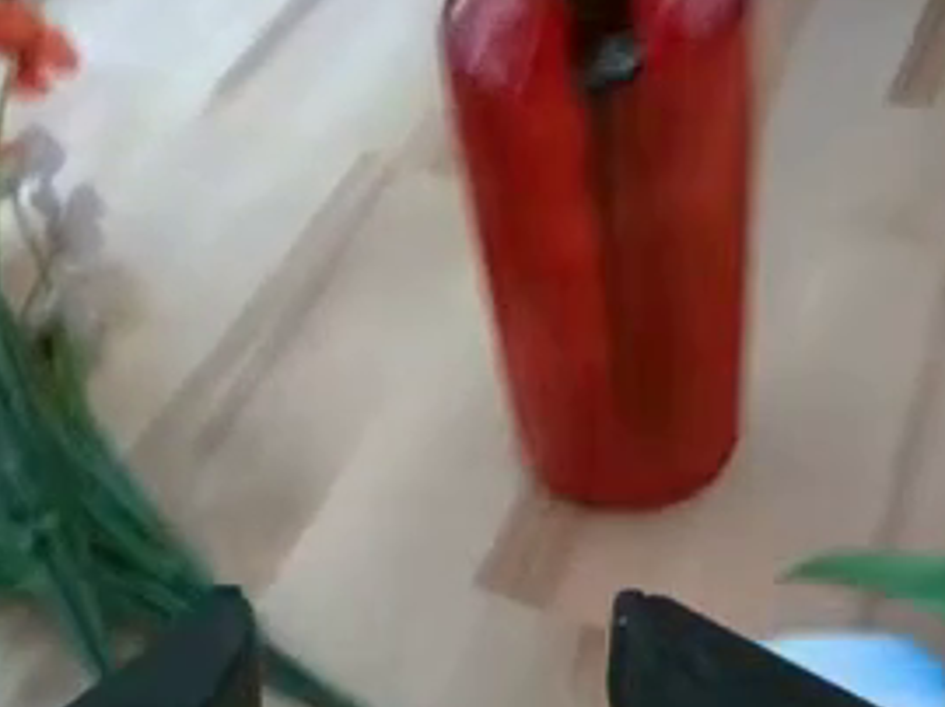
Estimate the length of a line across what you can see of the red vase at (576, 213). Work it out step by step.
Real span ~ 4.9 cm
Opposite edges: (475, 216), (748, 208)
Span in the image = sqrt((748 - 475)**2 + (216 - 208)**2) = 273 px
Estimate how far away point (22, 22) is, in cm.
34.1
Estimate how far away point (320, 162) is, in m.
0.359
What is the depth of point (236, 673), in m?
0.088
